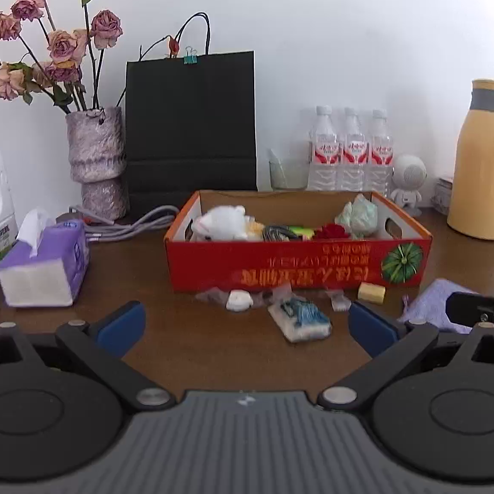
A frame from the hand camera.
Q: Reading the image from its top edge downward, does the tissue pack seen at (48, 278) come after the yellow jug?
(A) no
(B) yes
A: (B) yes
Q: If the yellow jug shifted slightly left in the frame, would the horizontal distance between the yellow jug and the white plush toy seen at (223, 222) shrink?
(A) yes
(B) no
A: (A) yes
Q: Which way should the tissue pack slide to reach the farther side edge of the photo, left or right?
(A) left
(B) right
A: (B) right
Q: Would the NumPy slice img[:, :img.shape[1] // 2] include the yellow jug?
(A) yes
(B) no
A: (B) no
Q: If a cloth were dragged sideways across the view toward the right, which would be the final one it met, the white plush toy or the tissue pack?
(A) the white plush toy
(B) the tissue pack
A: (A) the white plush toy
